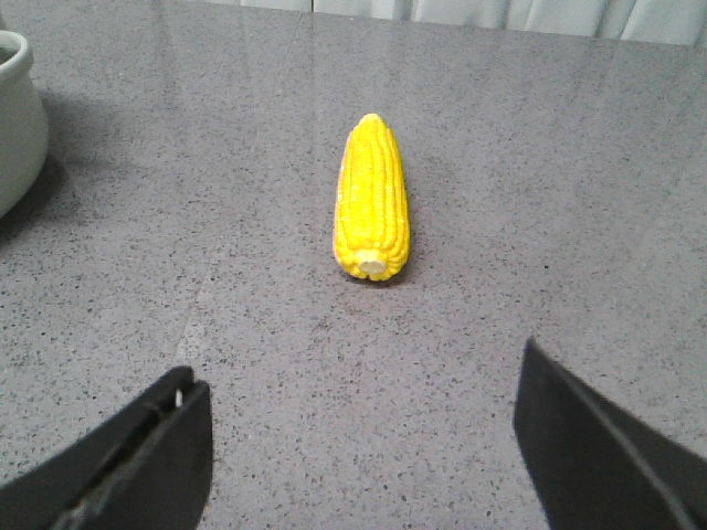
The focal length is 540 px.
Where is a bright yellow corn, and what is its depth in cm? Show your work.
Position in the image: (371, 223)
Edge pixels: (337, 197), (405, 197)
Apparent size = 405 - 337 = 68 px
True size ≈ 4.7 cm
Distance = focal length × true size / apparent size = 540 × 4.7 / 68 = 37.3 cm
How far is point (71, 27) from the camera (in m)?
0.62
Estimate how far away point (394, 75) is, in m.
0.58
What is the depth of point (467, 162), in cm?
47.8
